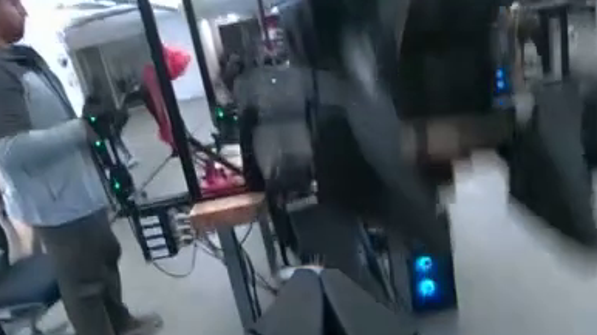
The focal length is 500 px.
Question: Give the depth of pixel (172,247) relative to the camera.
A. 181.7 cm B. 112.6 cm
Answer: A.

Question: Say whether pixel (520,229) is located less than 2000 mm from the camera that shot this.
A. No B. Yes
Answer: A.

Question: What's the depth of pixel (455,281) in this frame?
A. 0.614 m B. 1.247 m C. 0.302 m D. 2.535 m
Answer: D.

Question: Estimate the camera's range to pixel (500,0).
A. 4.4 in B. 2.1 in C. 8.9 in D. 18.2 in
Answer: C.

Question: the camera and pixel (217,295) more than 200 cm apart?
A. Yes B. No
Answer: A.

